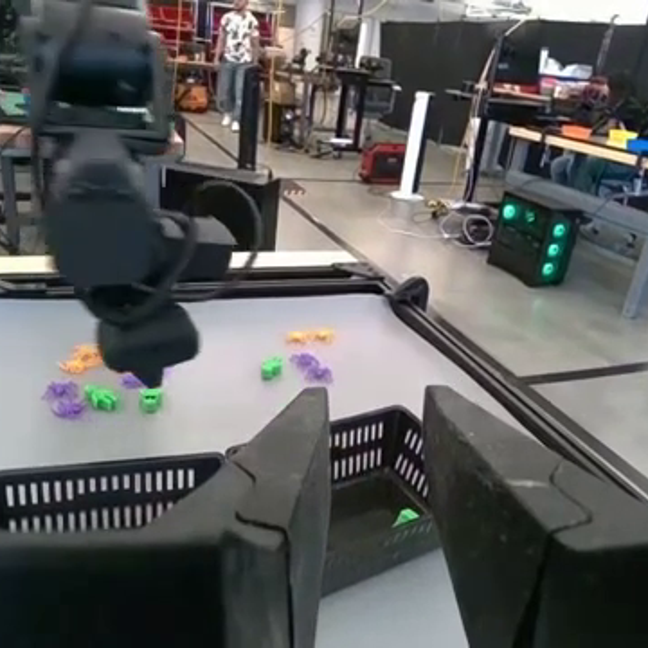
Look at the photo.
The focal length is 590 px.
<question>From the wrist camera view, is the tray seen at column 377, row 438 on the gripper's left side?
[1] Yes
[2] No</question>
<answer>[2]</answer>
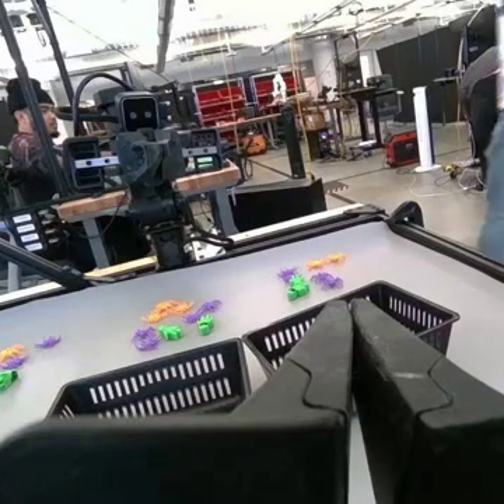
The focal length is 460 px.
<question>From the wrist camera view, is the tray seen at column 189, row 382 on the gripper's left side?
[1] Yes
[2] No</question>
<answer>[1]</answer>
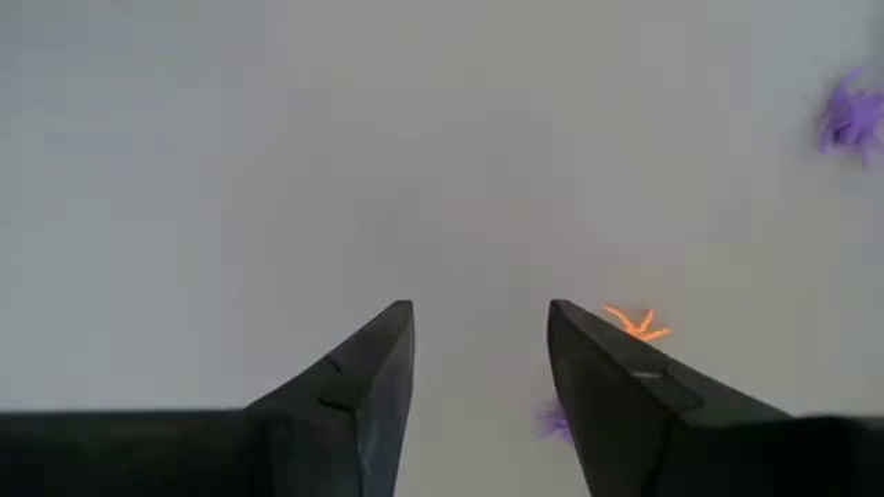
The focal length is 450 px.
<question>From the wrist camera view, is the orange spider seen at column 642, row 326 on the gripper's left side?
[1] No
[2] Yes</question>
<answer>[1]</answer>
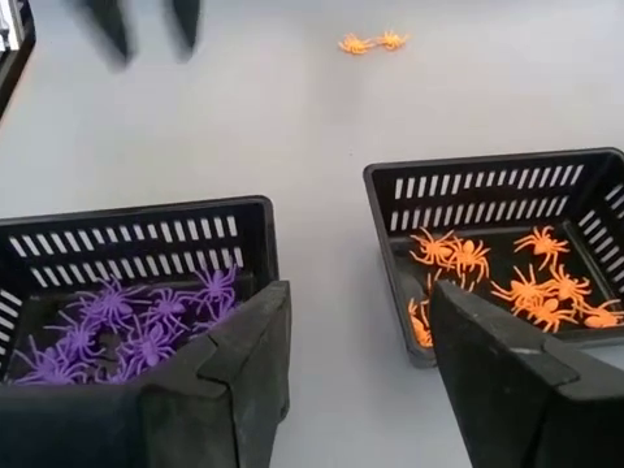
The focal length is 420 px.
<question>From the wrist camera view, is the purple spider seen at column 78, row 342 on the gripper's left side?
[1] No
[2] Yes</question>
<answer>[2]</answer>
